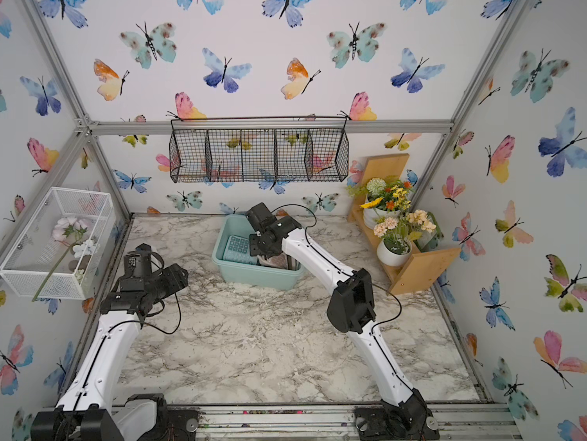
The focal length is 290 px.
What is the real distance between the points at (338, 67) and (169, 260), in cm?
82.9
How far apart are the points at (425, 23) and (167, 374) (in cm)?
116.4
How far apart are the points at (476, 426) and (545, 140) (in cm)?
71.8
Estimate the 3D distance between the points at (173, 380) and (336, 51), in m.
1.02
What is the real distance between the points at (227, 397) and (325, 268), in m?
0.46
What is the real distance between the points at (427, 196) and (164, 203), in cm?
105.6
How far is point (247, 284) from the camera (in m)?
1.02
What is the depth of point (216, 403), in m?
0.79
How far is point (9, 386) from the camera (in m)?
0.68
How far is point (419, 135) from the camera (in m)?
1.00
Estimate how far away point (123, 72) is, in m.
0.85
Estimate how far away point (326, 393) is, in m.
0.81
